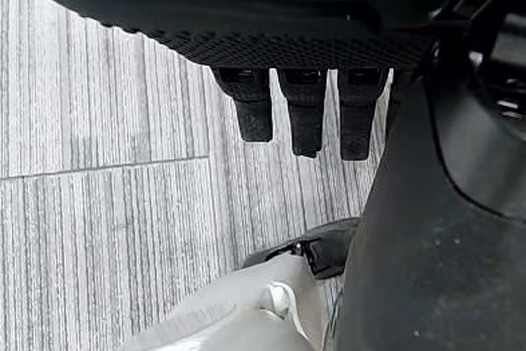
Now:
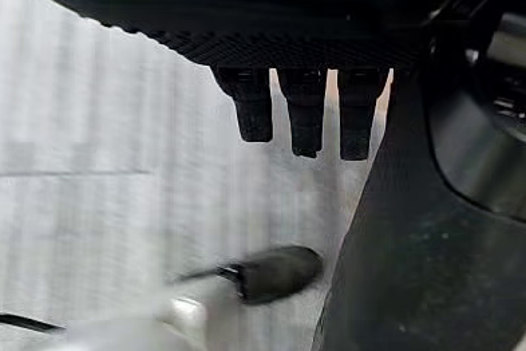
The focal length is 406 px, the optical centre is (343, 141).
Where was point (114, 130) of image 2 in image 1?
[167, 118]
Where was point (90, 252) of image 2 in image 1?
[160, 238]
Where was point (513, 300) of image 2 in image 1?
on the gripper
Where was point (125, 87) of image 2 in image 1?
[172, 75]
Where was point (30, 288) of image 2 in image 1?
[109, 276]
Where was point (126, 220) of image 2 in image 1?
[190, 205]
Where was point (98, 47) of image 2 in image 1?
hidden
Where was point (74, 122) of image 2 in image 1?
[128, 114]
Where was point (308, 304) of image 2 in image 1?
hidden
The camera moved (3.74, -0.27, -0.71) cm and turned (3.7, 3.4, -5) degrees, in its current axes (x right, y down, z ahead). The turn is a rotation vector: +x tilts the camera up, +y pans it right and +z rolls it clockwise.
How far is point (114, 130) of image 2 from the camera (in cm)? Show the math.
Match in image 1: (167, 118)
Lens distortion: small
With the camera's turn undone = (167, 118) rotated by (-3.7, -3.4, 5) degrees = (140, 127)
Shift in x = 140 − 114 = 26 px
Pixels from centre = 140 − 343 = -203 px
Depth = (focal length × move right − pixels from centre × move ahead) / shift = (406 × 3.74 − (-203) × (-0.71)) / 26 = (1518.44 − 144.13) / 26 = 1374.31 / 26 = 52.9 cm
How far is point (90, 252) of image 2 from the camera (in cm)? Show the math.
Match in image 1: (160, 238)
Lens distortion: small
With the camera's turn undone = (160, 238) rotated by (-3.7, -3.4, 5) degrees = (117, 251)
Shift in x = 117 − 90 = 27 px
Pixels from centre = 117 − 343 = -226 px
Depth = (focal length × move right − pixels from centre × move ahead) / shift = (406 × 3.74 − (-226) × (-0.71)) / 27 = (1518.44 − 160.46) / 27 = 1357.98 / 27 = 50.3 cm
